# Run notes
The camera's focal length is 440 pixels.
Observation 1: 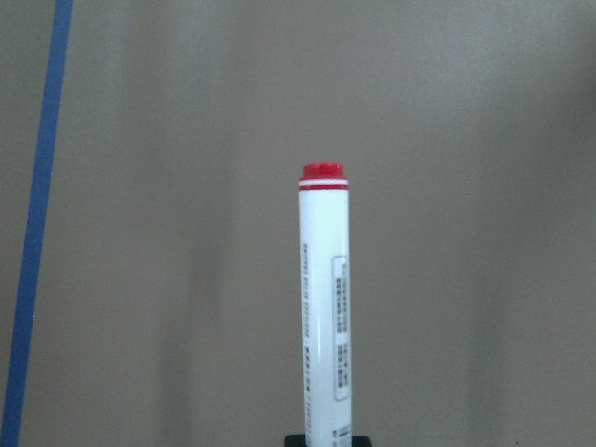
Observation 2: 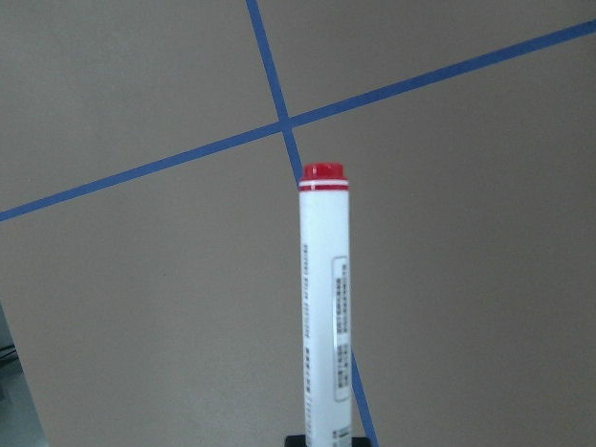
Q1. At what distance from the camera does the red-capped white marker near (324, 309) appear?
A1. about 125 mm

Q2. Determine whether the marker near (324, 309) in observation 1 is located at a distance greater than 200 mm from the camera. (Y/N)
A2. N

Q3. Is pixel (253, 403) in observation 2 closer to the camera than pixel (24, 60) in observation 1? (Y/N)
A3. N

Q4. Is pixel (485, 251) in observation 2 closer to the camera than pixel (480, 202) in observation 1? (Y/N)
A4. N

